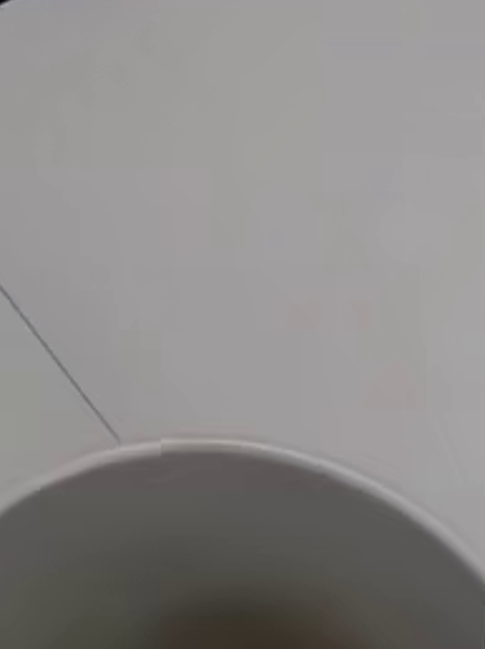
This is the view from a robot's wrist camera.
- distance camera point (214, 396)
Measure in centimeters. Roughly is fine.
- approximately 58 centimeters
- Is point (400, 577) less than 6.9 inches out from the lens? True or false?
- false
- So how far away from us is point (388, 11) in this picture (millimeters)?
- approximately 794 millimeters
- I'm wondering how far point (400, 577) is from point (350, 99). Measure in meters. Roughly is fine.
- approximately 0.48 meters
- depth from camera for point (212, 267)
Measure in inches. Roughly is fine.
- approximately 25 inches
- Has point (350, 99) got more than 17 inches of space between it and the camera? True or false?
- true
